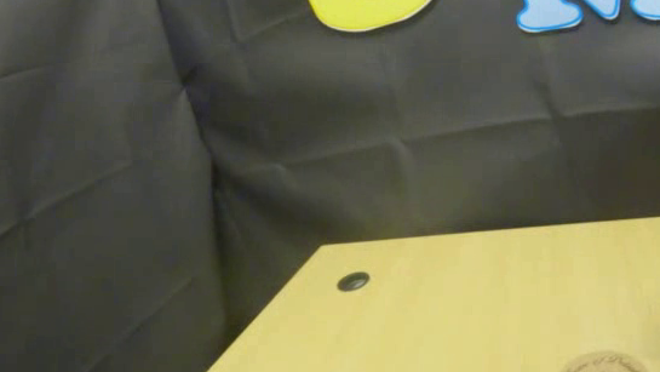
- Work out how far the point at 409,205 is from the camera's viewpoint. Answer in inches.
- about 31.4in
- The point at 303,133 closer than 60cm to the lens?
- no
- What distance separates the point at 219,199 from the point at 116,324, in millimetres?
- about 447mm
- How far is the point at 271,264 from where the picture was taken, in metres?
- about 0.993m
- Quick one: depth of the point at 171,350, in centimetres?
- about 82.5cm
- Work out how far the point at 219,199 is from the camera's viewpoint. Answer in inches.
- about 39.5in
